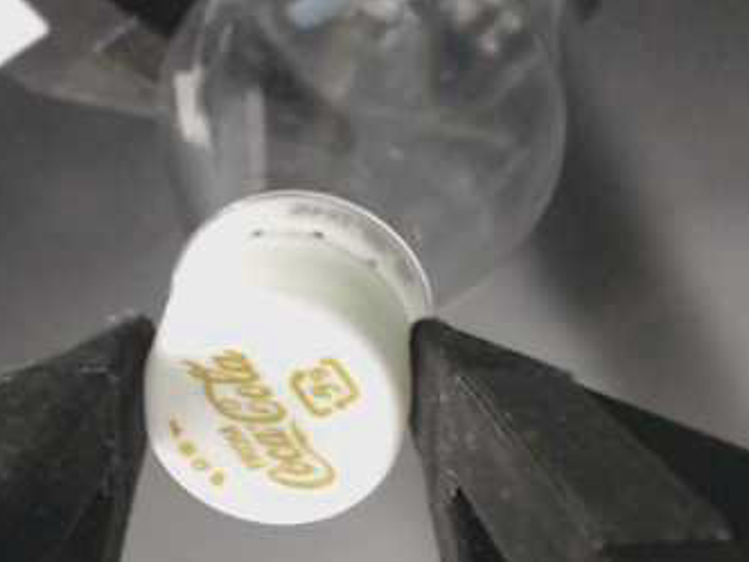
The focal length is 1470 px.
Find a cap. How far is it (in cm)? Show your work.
Position in the image: (280, 378)
Opposite edges: (250, 520), (318, 195)
Size in the image = sqrt((318 - 250)^2 + (520 - 195)^2) = 332 px
Actual size: about 3.8 cm
Depth = focal length * actual size / size in the image = 1470 * 3.8 / 332 = 16.8 cm
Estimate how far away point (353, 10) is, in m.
0.21
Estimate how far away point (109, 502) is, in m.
0.14
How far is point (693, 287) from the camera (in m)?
0.36
